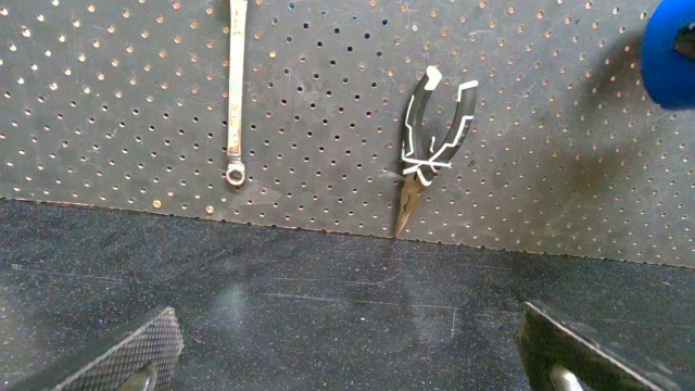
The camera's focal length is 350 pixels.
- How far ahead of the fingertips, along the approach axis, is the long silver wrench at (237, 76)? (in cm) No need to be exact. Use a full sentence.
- Ignoring sideways offset, the long silver wrench at (237, 76) is ahead of the fingertips along the gripper's axis by 24 cm.
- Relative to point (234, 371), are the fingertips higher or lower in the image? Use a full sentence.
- In the image, the fingertips appear higher than point (234, 371).
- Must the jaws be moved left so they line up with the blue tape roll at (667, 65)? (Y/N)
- N.
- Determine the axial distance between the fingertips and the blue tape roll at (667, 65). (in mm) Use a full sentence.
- The blue tape roll at (667, 65) lies ahead of the gripper tips, along the gripper axis, by 235 mm.
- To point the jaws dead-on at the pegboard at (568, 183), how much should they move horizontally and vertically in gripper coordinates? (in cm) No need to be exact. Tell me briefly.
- Move 22 cm to the right and 8 cm down.
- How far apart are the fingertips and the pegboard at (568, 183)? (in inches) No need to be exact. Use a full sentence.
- From the fingertips, the distance to the pegboard at (568, 183) comes to 14 in.
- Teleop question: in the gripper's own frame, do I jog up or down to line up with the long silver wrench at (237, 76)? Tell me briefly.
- Go up.
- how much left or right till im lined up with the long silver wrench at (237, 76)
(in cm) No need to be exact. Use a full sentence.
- For the fingers to line up with the long silver wrench at (237, 76), the hand should shift 10 cm to the left.
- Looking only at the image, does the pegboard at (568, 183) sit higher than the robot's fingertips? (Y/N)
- Y.
